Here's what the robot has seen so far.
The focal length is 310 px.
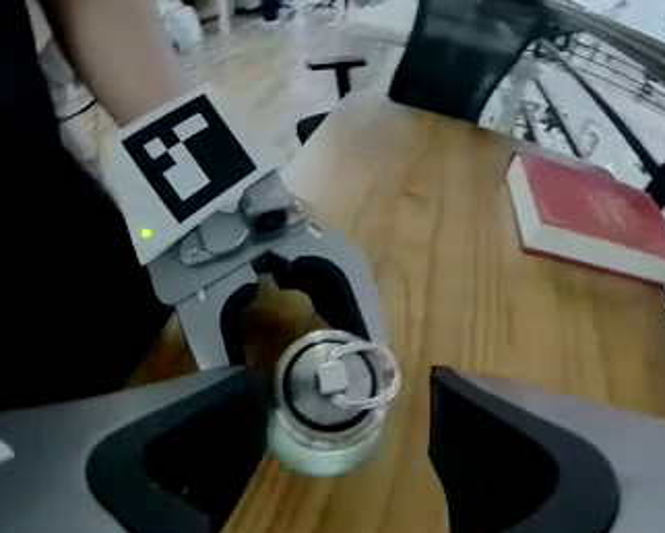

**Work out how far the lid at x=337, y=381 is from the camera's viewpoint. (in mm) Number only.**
119

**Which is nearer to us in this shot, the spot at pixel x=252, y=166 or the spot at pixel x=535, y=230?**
spot at pixel x=252, y=166

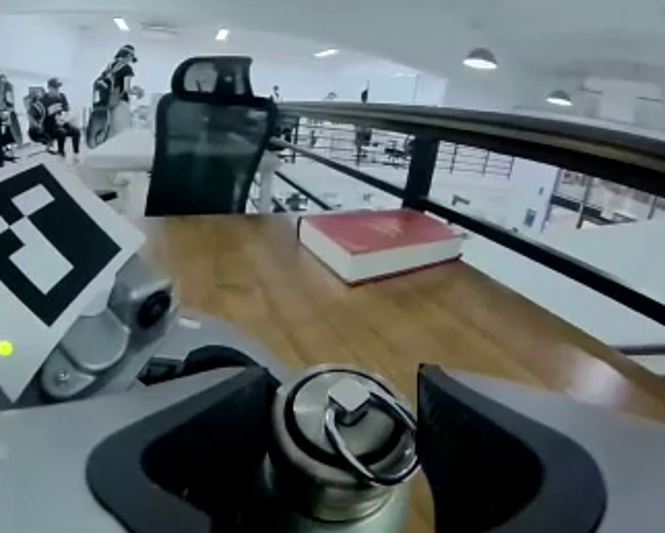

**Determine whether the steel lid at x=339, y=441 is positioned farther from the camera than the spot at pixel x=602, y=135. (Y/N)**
N.

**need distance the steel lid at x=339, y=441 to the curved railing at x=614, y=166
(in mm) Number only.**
524

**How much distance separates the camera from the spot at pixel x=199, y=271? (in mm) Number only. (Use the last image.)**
411

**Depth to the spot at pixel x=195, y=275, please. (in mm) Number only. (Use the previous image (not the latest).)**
163

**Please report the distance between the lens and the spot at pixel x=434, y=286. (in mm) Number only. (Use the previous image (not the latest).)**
314

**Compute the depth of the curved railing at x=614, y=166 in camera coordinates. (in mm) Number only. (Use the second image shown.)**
343

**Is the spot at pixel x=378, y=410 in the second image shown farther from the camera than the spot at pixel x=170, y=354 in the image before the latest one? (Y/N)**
N.

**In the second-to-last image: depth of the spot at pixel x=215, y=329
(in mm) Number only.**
164

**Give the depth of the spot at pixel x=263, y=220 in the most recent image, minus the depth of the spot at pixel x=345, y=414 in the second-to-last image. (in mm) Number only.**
500

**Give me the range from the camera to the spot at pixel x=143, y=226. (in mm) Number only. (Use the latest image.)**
510

